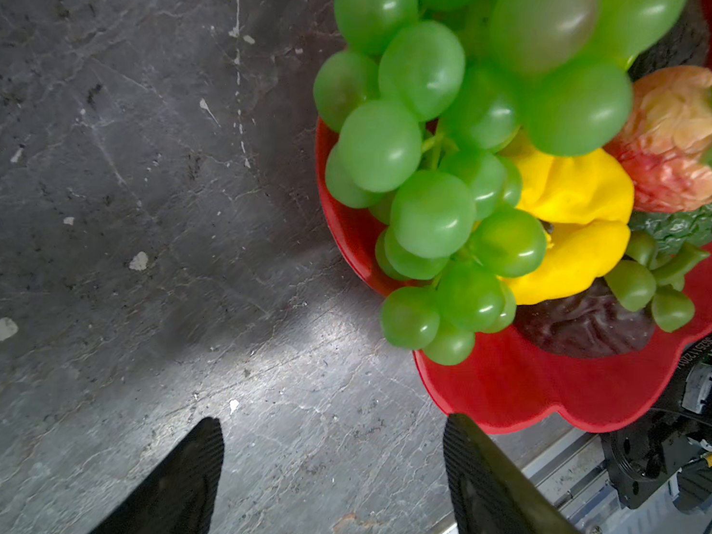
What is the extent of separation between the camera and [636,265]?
0.137m

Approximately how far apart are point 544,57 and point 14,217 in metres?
0.169

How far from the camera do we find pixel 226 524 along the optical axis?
0.152 metres

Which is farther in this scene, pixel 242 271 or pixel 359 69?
pixel 242 271

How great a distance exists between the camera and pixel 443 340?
107 millimetres

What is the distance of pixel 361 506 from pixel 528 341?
0.121 meters

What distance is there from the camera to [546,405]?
15.1 centimetres

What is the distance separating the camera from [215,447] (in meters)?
0.083

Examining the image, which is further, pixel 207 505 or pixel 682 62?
pixel 682 62

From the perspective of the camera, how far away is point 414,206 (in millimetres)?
72

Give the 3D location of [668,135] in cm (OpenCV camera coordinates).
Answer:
(10.7, -4.3, 11.8)

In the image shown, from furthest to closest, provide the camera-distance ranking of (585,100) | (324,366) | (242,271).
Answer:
(324,366) → (242,271) → (585,100)

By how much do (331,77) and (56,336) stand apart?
0.136 meters

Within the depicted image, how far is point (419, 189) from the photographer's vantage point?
0.237 feet

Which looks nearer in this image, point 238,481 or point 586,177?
point 586,177

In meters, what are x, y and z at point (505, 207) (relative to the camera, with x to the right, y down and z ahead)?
(0.043, -0.016, 0.096)

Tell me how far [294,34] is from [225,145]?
0.181 feet

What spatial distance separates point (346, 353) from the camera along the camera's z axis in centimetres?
16.5

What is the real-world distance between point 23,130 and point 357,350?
15.9cm

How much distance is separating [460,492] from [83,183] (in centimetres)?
15.8

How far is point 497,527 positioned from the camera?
0.071m

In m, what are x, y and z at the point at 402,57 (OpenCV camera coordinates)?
(0.010, -0.042, 0.069)

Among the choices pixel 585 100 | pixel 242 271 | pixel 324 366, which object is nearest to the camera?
pixel 585 100
